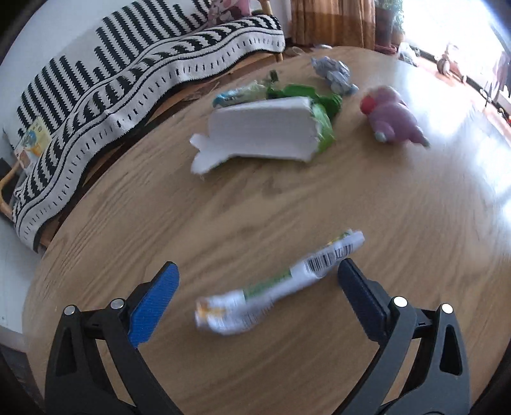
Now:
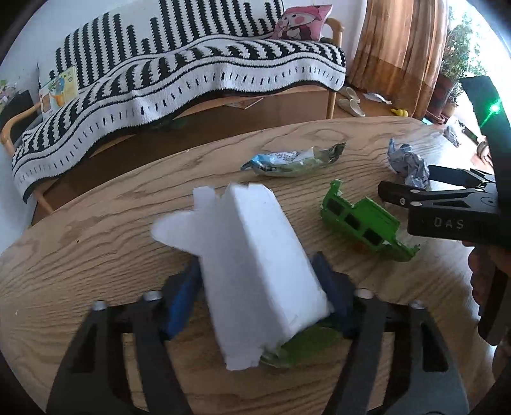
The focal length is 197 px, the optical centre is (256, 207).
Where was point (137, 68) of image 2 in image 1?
[101, 92]
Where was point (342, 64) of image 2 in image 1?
[278, 28]
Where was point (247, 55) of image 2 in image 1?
[192, 48]
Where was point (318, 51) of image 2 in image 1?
[252, 24]
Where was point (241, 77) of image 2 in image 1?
[193, 67]
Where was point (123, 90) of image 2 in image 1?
[96, 113]
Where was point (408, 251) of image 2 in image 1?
[329, 99]
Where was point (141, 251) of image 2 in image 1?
[160, 173]
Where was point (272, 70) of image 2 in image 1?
[217, 53]
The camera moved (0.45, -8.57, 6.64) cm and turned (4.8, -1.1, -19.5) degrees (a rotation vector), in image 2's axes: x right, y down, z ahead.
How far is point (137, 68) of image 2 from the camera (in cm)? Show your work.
Match in image 1: (101, 92)
Lens distortion: too large to triangulate
Estimated depth ≈ 48.0 cm
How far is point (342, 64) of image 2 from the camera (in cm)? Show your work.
Match in image 1: (278, 28)
Lens distortion: too large to triangulate
Estimated depth ≈ 66.8 cm
